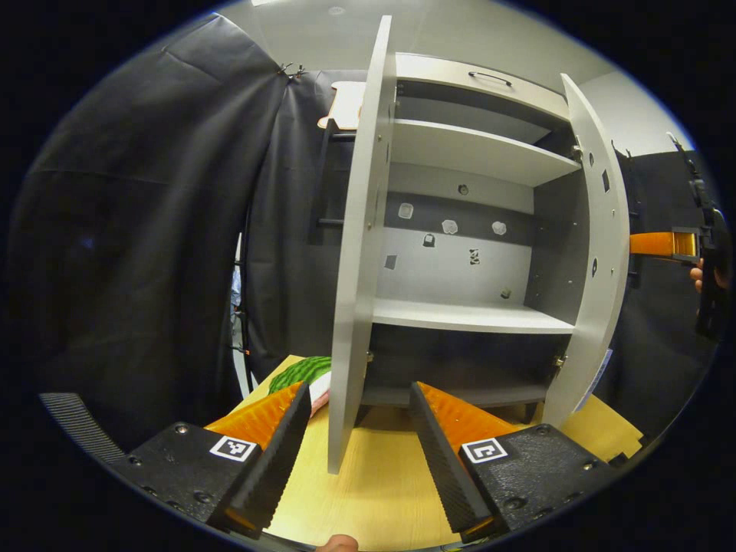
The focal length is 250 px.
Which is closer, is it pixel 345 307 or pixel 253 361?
pixel 345 307

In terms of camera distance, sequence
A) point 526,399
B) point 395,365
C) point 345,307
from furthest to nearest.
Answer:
point 395,365 → point 526,399 → point 345,307

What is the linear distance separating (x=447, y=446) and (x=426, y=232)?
65.4 centimetres

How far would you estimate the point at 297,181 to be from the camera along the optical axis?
73.0 centimetres

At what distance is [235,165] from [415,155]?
0.51 metres

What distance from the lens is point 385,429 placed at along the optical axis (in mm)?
459

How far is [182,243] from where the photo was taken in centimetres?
44.7

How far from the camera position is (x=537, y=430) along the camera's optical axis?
6.1cm

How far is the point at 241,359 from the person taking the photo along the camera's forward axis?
0.73 m

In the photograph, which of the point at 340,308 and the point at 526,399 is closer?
the point at 340,308

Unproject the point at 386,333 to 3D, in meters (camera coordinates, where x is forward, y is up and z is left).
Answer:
(0.658, -0.181, -0.050)

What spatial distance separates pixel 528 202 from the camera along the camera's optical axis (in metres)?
0.63

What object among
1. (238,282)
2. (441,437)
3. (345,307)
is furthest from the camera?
(238,282)

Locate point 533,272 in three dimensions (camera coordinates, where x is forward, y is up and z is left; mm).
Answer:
(629, 14, -505)

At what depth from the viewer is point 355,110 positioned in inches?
26.98

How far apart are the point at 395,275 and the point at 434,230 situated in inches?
7.30

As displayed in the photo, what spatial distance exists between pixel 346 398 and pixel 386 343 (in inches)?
19.26

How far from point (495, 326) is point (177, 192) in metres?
0.74

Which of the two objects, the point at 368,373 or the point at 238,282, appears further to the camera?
the point at 238,282

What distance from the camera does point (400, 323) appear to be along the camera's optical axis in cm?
40.2

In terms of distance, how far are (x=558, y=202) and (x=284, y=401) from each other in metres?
0.74

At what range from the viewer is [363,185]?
6.49 inches

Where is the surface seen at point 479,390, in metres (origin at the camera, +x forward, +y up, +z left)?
(0.441, -0.281, -0.244)
